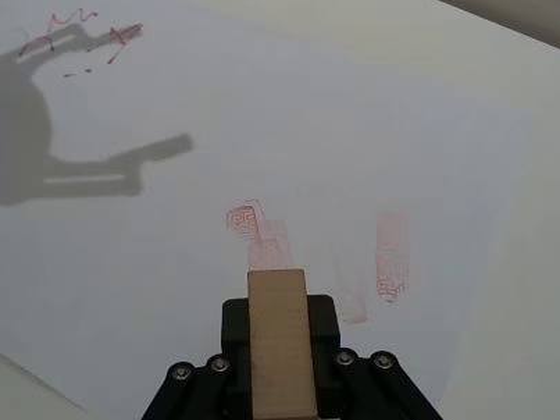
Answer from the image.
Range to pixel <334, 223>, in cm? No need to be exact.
22 cm
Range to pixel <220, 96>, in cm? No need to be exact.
26 cm
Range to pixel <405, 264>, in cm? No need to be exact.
21 cm
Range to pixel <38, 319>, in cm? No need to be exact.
20 cm
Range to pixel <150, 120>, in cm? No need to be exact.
25 cm
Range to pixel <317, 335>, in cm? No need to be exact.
15 cm
